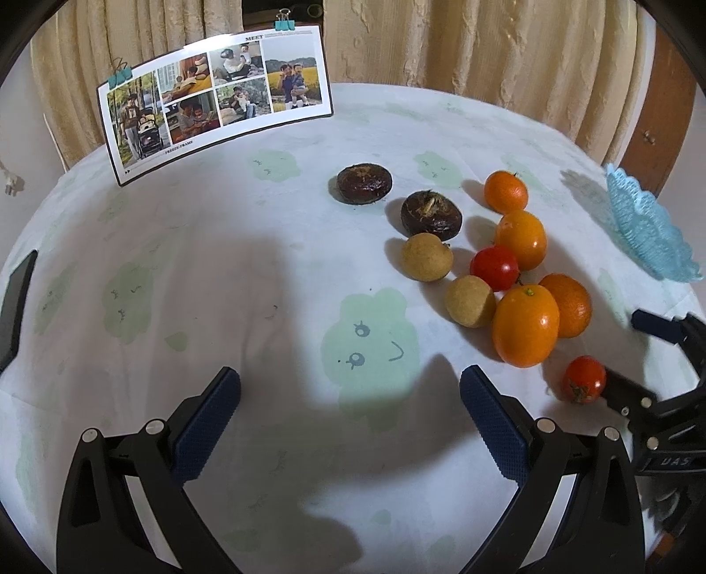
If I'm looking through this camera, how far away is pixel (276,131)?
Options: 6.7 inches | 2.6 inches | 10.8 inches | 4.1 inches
10.8 inches
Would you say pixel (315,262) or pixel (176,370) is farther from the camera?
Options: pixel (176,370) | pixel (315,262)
pixel (315,262)
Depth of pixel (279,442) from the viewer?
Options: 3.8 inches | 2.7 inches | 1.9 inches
3.8 inches
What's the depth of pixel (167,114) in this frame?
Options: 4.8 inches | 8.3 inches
8.3 inches
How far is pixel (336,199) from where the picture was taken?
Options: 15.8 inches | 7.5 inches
7.5 inches
